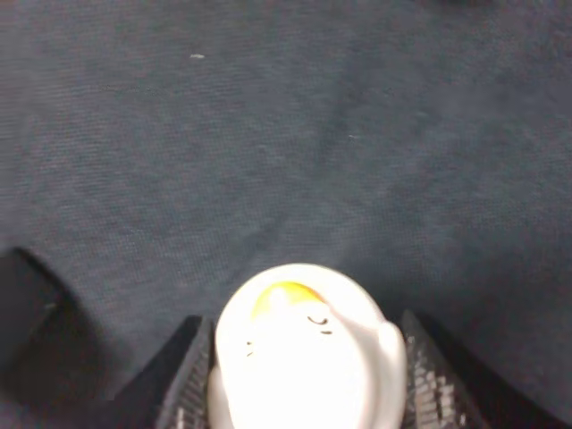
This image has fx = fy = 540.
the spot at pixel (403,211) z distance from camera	25 cm
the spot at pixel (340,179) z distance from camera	25 cm
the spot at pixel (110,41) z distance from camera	23 cm
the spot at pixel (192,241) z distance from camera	25 cm
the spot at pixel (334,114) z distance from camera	24 cm
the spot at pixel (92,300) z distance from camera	26 cm
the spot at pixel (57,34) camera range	23 cm
